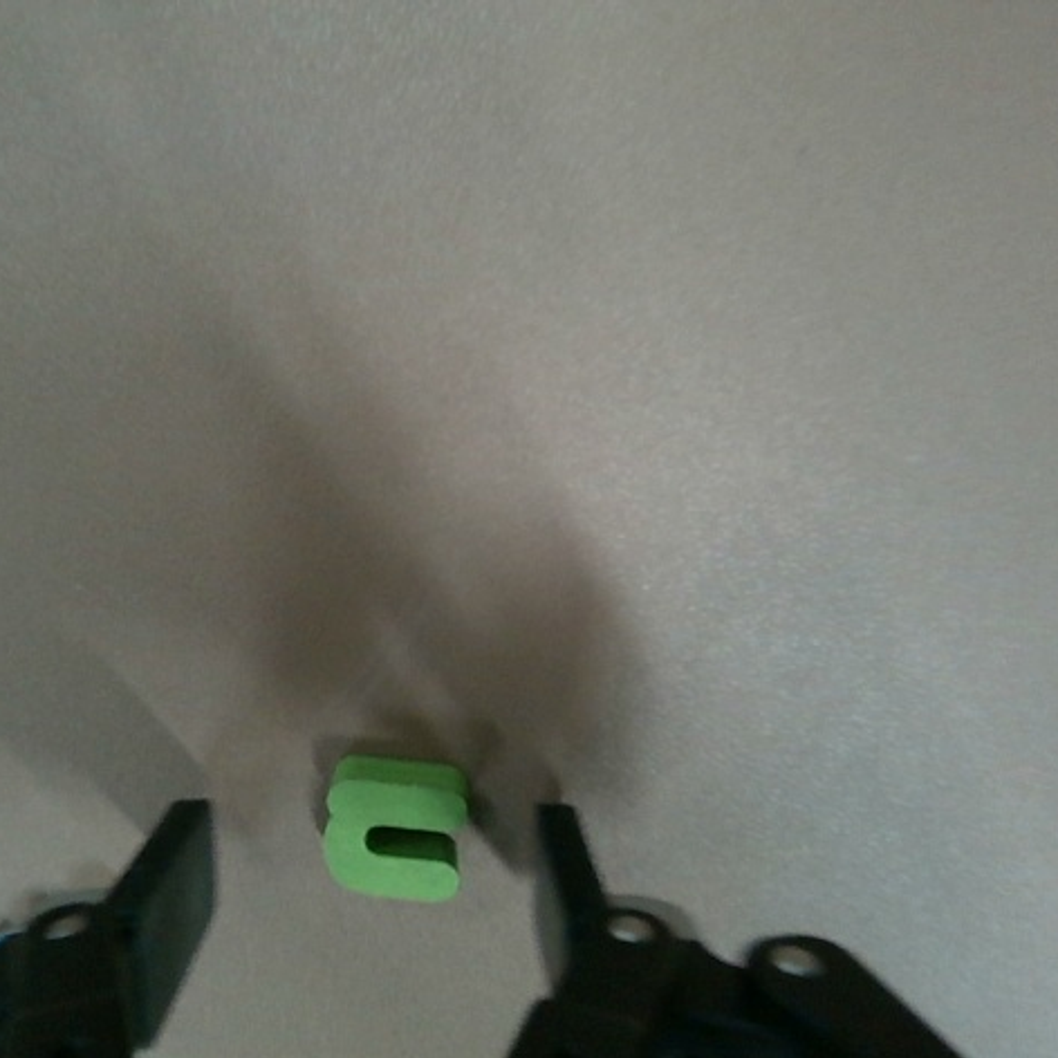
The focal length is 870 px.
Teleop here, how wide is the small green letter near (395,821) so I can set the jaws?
2.4cm
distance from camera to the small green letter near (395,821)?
14.8cm
